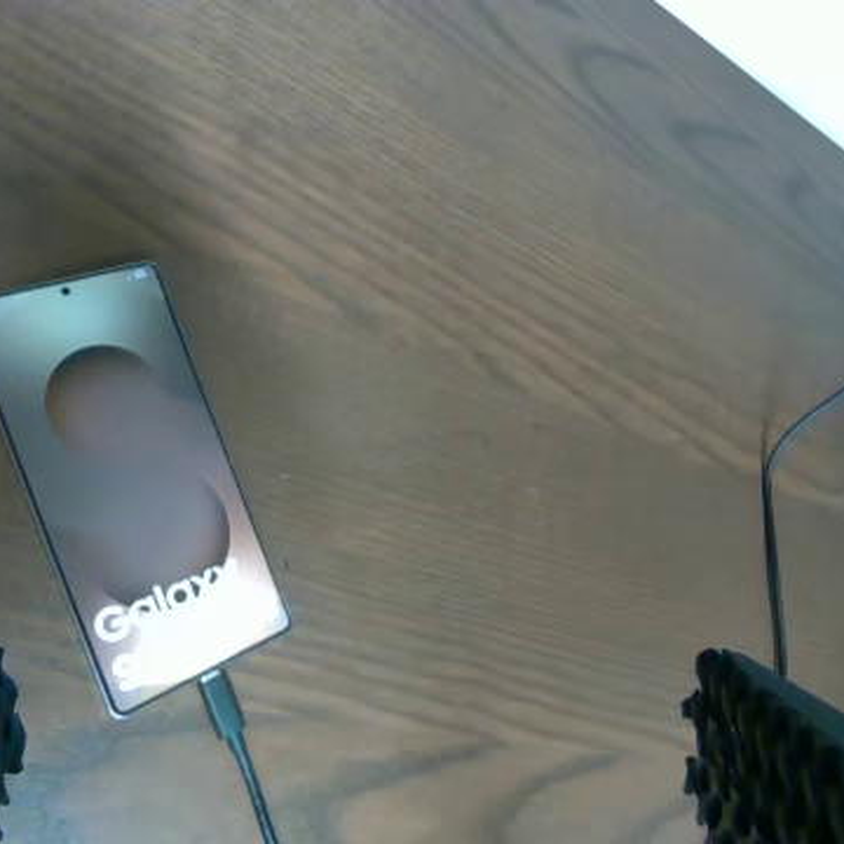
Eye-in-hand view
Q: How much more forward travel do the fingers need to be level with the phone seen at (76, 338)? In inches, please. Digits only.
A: 8.0
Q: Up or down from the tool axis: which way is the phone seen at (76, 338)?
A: down
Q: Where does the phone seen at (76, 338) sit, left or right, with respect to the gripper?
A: left
